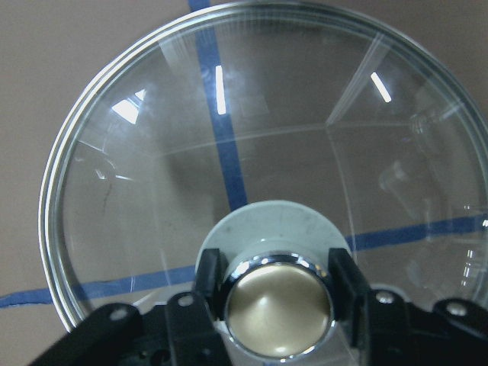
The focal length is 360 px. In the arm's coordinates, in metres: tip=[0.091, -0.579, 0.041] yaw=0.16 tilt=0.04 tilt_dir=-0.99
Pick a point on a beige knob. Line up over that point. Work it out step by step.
Beige knob: at (278, 305)
Going straight down, the gripper lands at: (275, 268)
Gap right in the picture ≈ -0.001 m
Gap up in the picture ≈ -0.001 m
Picture right, in the arm's axes = (cos(yaw), sin(yaw)) = (cos(0.16), sin(0.16)) = (0.987, 0.159)
Picture up, in the arm's axes = (-sin(yaw), cos(yaw)) = (-0.159, 0.987)
Move = gap right × picture right + gap up × picture up = -0.001 × (0.987, 0.159) + (-0.001) × (-0.159, 0.987) = (-0.001, -0.001) m
Goal = tip + move = (0.091, -0.579) + (-0.001, -0.001) = (0.090, -0.580) m
Distance to move = √((-0.001)² + (-0.001)²) = 0.001 m
Lined up before moving (within 0.02 m)? 0.001 < 0.02, so yes
